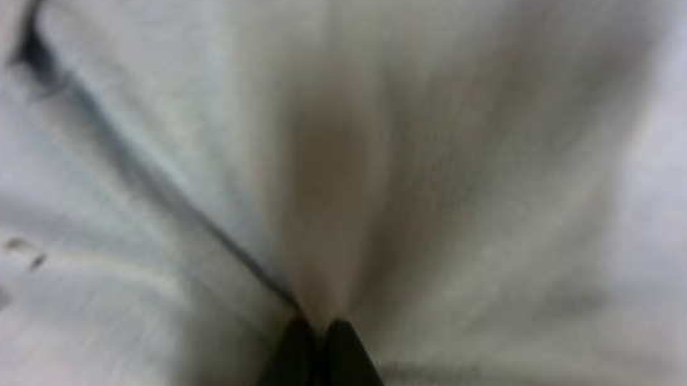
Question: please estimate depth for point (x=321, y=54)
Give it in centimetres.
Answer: Approximately 10.1 centimetres.

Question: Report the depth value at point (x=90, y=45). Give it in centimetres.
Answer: Approximately 9.3 centimetres.

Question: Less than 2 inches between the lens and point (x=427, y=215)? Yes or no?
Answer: No.

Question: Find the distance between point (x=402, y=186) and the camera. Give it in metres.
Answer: Approximately 0.104 metres.

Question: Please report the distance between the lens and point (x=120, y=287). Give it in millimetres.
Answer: Approximately 97 millimetres.

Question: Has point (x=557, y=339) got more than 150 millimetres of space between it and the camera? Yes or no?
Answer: No.

